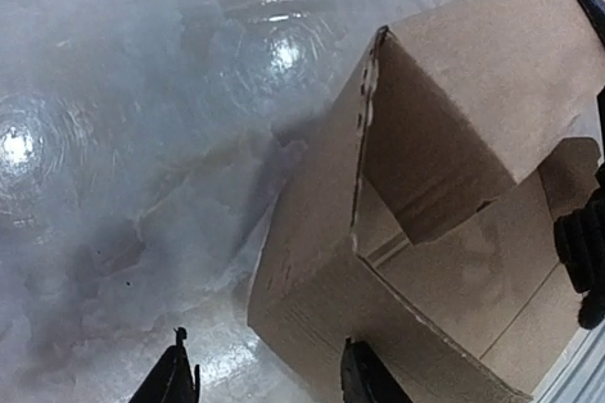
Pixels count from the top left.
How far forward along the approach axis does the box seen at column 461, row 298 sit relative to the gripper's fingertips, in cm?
8.7 cm
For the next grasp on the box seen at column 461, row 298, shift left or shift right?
right
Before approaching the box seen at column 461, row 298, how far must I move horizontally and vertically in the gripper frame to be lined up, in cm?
right by 10.1 cm, then down by 7.8 cm
